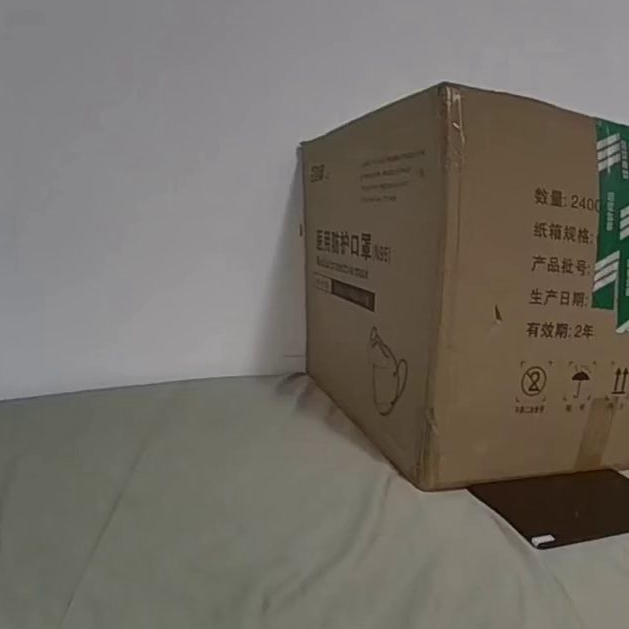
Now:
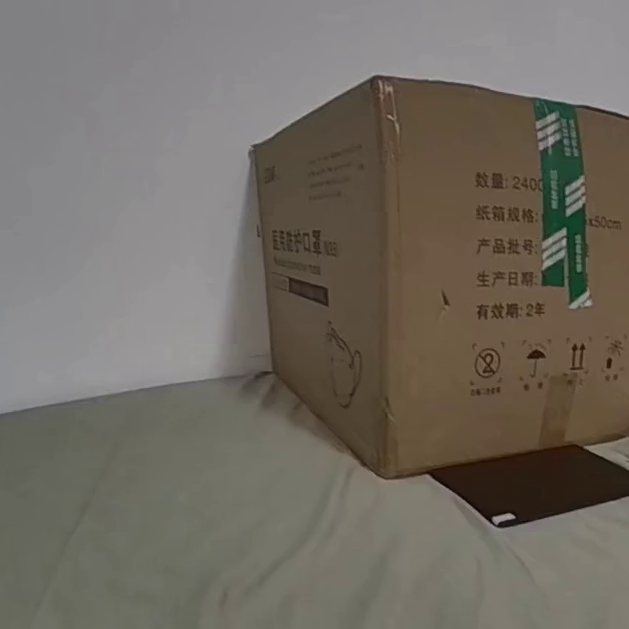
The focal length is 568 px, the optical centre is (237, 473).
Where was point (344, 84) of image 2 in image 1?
[407, 88]
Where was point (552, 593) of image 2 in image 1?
[590, 618]
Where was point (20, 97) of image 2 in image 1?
[69, 78]
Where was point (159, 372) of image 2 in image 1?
[192, 365]
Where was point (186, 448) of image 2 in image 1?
[221, 445]
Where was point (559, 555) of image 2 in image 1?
[597, 580]
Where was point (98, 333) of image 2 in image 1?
[133, 322]
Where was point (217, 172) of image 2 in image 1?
[262, 172]
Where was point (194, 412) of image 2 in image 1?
[228, 409]
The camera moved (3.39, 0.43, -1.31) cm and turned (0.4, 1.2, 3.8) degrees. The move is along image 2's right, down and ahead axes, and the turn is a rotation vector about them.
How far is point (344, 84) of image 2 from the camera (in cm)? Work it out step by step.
Same point in image 1: (407, 88)
Lens distortion: too large to triangulate
Depth: about 104.3 cm
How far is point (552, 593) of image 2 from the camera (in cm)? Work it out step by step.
Same point in image 1: (590, 618)
Lens distortion: too large to triangulate
Depth: about 47.4 cm
